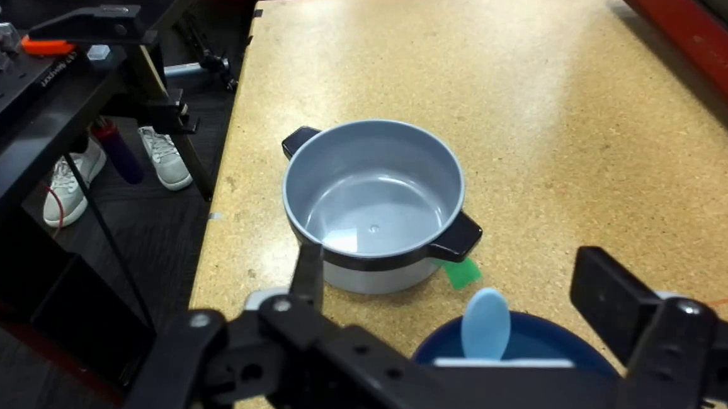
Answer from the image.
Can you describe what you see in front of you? A grey pot with two black handles sits on a speckled tan tabletop, with a dark blue dish and a light blue rounded object closer to me. My black gripper shows along the bottom of the view. Off to the left, there is a dark floor with a pair of light-coloured shoes and some black equipment.
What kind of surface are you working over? I'm working over a tan, speckled tabletop that looks like particle board or cork.
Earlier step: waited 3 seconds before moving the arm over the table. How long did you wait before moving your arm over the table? I waited 3 seconds before moving my arm over the table.
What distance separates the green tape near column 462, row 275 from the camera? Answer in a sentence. The distance from the camera to the green tape near column 462, row 275 is 33.1 centimeters.
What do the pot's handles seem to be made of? Black plastic
